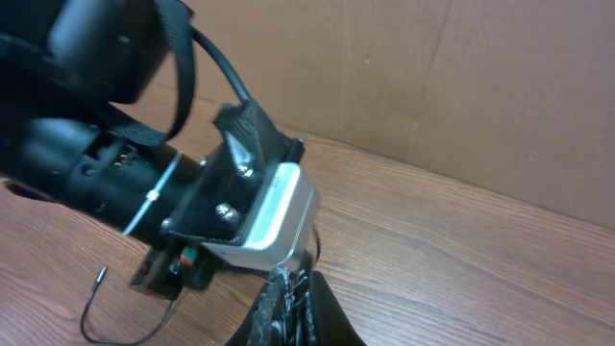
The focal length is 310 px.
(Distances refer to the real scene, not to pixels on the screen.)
(1) Quick check: how far is pixel (320, 313) from pixel (235, 204)? No need to be exact.
Solution: Roughly 8 cm in a straight line.
(2) i need the depth for pixel (275, 68)
No need to be exact.
Solution: That's 63 cm.
(3) Distance between pixel (342, 230) and pixel (144, 61) please
No need to be exact.
Solution: About 49 cm.
(4) What's the distance to pixel (320, 313) from the camera position? No need to be exact.
Solution: Approximately 7 cm.
